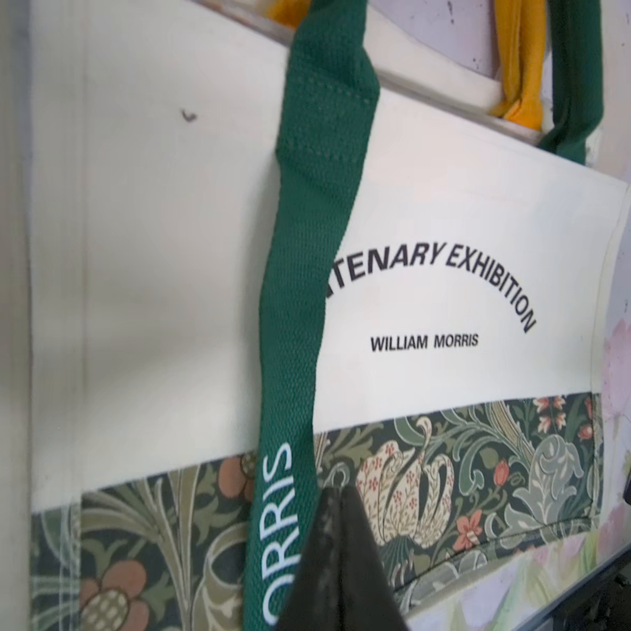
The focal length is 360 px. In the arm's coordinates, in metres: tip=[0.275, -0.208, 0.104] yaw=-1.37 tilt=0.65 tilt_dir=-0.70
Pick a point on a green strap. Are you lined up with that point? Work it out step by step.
Green strap: pixel (579, 36)
Where the gripper would land, going straight down: (269, 429)
Offset right in the image: about 0.184 m
Offset up in the image: about 0.186 m
Image right, in the arm's axes = (cos(yaw), sin(yaw)) = (cos(-1.37), sin(-1.37)) = (0.199, -0.980)
Image up, in the arm's axes = (-sin(yaw), cos(yaw)) = (0.980, 0.199)
Move = offset right * image right + offset up * image up = 0.184 * (0.199, -0.980) + 0.186 * (0.980, 0.199) = (0.219, -0.143) m
New position = tip + move = (0.275, -0.208) + (0.219, -0.143) = (0.494, -0.351) m
Distance to move = sqrt(0.219^2 + (-0.143)^2) = 0.262 m
Lined up (within 0.02 m)? 0.262 >= 0.02, so no
